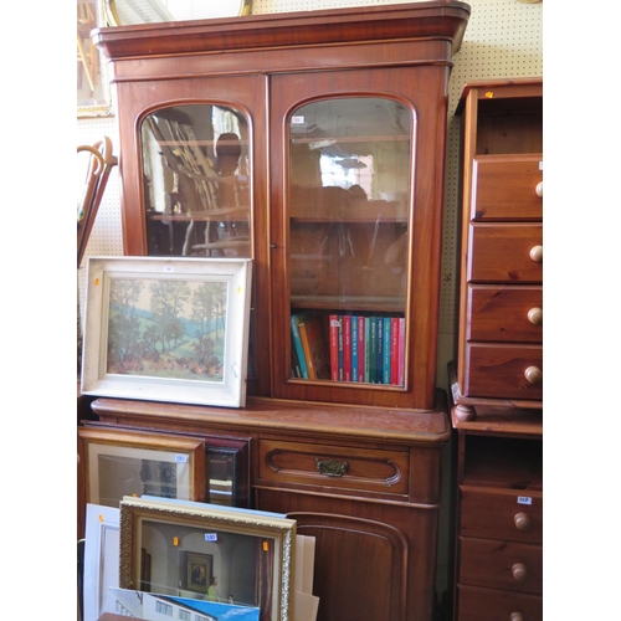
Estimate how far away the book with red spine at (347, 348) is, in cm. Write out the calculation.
Edges: (347, 314), (346, 382)
Physical span ≈ 19.1 cm
Apparent span = √((347 − 346)² + (382 − 314)²) = 68 px
Focal length ≈ 460 px
Depth = focal length × physical span / apparent span = 460 × 19.1 / 68 = 129.2 cm
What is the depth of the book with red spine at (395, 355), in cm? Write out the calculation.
Edges: (394, 317), (393, 384)
Physical span ≈ 18.4 cm
Apparent span = √((394 − 393)² + (384 − 317)²) = 67 px
Depth = focal length × physical span / apparent span = 460 × 18.4 / 67 = 126.3 cm
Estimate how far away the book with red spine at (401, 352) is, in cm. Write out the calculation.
Edges: (402, 317), (401, 386)
Physical span ≈ 18.6 cm
Apparent span = √((402 − 401)² + (386 − 317)²) = 69 px
Depth = focal length × physical span / apparent span = 460 × 18.6 / 69 = 124.0 cm
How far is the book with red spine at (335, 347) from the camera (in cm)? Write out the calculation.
Edges: (334, 314), (334, 381)
Physical span ≈ 19.1 cm
Apparent span = 381 − 314 = 67 px
Depth = focal length × physical span / apparent span = 460 × 19.1 / 67 = 131.1 cm
